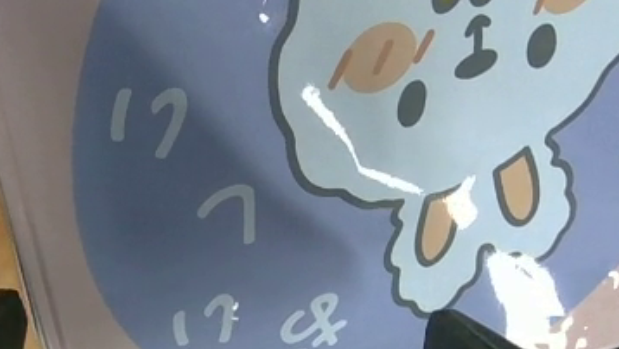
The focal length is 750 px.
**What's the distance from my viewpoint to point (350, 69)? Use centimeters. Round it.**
14 centimeters.

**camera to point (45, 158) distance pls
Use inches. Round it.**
4 inches.

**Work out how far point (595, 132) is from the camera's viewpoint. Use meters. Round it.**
0.18 meters.

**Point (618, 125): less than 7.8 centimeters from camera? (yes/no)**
No.

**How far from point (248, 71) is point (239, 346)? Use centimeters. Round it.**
6 centimeters.

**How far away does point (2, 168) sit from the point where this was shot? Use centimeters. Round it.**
11 centimeters.

